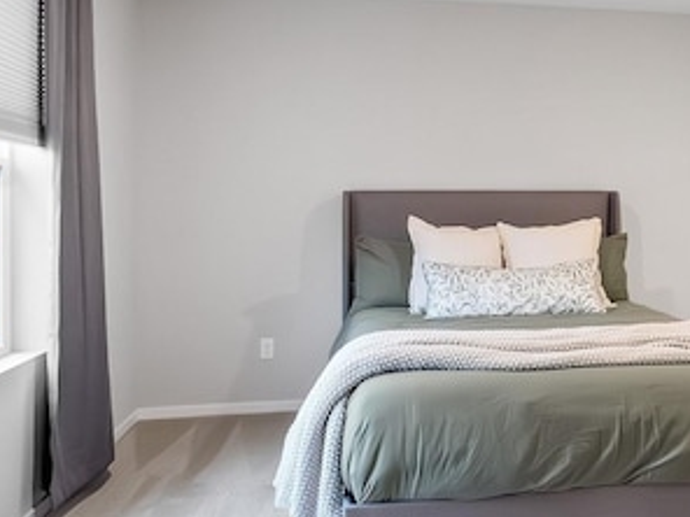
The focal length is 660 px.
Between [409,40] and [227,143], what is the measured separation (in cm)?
119

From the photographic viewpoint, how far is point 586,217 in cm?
376

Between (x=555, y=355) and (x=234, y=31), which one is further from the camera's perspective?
(x=234, y=31)

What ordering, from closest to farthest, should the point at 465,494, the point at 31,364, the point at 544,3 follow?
the point at 465,494, the point at 31,364, the point at 544,3

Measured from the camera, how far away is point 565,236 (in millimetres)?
3397

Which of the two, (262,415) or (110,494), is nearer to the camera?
(110,494)

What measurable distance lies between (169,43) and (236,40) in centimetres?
36

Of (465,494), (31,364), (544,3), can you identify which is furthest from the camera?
(544,3)

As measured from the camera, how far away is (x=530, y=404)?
188cm

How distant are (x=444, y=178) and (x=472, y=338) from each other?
1879 mm

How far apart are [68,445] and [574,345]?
1.93m

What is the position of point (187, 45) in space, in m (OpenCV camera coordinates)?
(-0.83, -1.21, 3.94)

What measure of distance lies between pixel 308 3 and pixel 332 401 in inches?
104

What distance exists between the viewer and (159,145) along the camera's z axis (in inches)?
157

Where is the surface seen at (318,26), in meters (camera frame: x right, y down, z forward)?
(-0.13, -1.34, 3.88)

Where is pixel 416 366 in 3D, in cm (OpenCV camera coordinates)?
(23, 32, 203)

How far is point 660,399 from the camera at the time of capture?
73.0 inches

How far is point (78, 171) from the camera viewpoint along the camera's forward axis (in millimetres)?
2908

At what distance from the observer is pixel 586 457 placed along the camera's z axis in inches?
73.4

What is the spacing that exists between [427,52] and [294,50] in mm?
760

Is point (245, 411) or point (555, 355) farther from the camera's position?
point (245, 411)

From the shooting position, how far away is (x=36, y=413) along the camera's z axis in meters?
2.79

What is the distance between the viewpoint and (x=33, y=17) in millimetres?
2756
